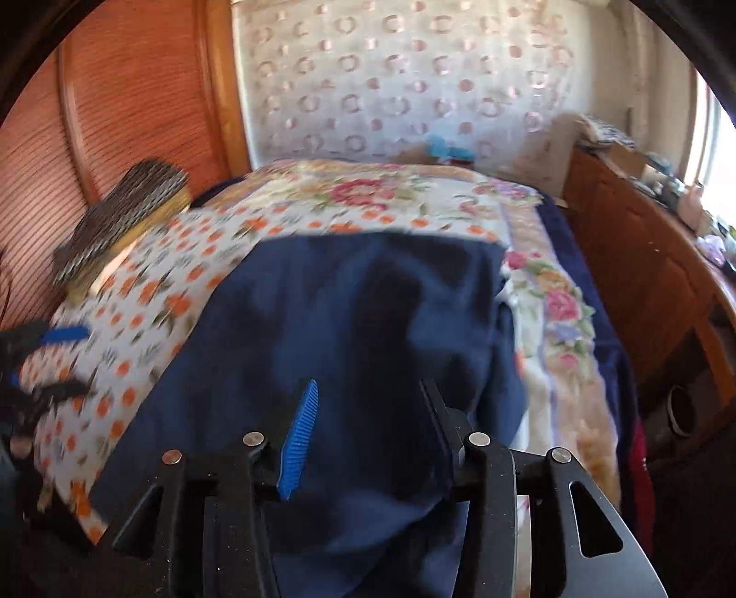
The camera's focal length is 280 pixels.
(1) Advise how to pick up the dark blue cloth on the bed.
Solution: Pinch one edge of the fabric between the fingers and lift slowly so it doesn't drag the bedding along.
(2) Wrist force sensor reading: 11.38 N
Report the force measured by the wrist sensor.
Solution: 11.38 N
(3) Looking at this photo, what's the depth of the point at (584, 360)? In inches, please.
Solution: 20.1
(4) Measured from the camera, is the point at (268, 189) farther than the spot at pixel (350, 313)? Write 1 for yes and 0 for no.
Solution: 1
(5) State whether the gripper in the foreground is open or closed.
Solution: open
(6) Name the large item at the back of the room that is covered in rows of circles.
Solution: a patterned curtain
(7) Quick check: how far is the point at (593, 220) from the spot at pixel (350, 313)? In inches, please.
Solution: 69.9
